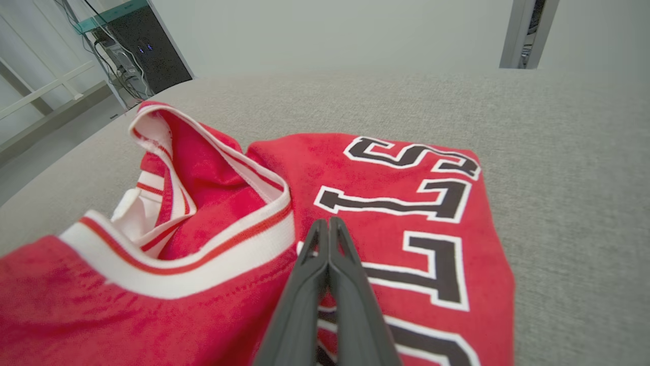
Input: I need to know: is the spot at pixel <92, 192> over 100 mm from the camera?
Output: yes
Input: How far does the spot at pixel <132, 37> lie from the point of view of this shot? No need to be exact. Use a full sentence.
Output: In camera coordinates, the spot at pixel <132, 37> has a depth of 1133 mm.
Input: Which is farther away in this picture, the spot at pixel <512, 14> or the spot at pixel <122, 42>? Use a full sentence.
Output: Depth comparison of the spot at pixel <512, 14> and the spot at pixel <122, 42>: the farther is the spot at pixel <122, 42>.
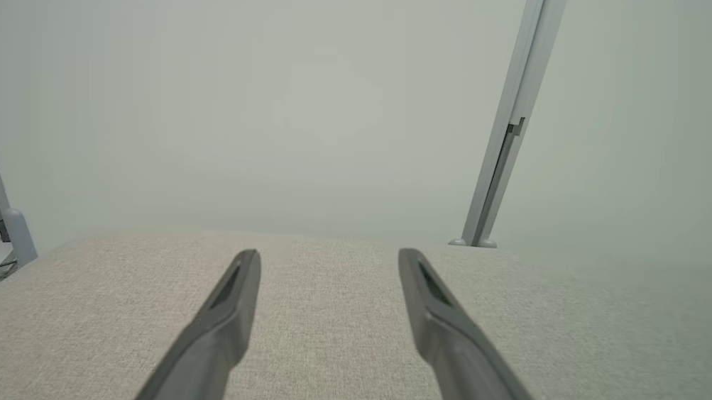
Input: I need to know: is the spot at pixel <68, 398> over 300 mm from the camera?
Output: no
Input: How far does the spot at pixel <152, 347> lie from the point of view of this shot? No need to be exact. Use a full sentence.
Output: In camera coordinates, the spot at pixel <152, 347> has a depth of 246 mm.
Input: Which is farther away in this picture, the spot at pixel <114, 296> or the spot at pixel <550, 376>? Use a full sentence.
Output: Depth comparison of the spot at pixel <114, 296> and the spot at pixel <550, 376>: the farther is the spot at pixel <114, 296>.
